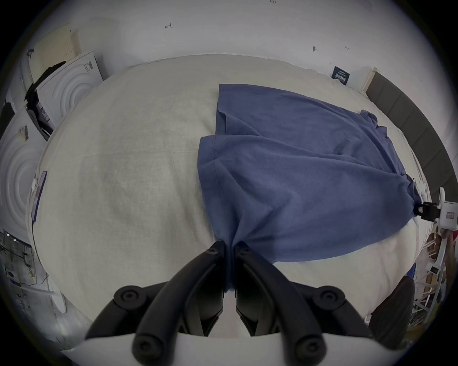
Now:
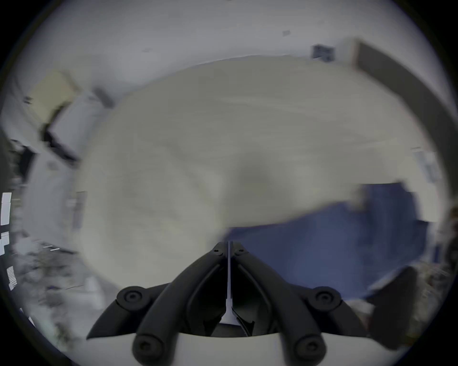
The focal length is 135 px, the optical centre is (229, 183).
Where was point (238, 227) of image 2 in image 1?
hidden
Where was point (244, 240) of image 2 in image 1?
hidden
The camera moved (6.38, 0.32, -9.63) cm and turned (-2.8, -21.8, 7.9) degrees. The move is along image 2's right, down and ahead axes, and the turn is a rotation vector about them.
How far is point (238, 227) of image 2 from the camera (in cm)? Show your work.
Match in image 1: hidden, so can't triangulate
Depth ≈ 19.7 cm
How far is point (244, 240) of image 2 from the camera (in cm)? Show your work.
Match in image 1: hidden, so can't triangulate
Depth ≈ 18.7 cm
